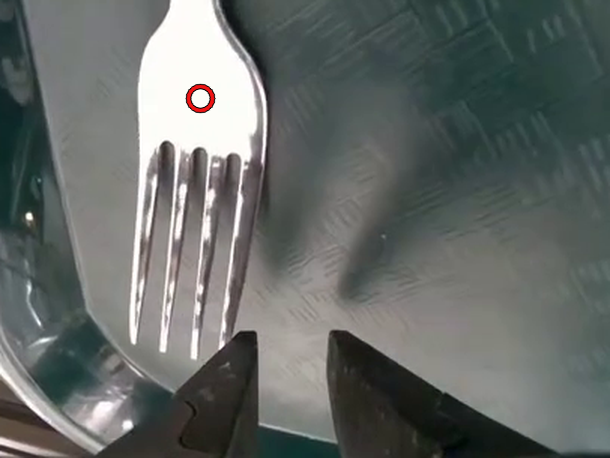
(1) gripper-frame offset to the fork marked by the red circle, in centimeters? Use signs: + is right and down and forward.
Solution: -2.1, -5.4, 0.2
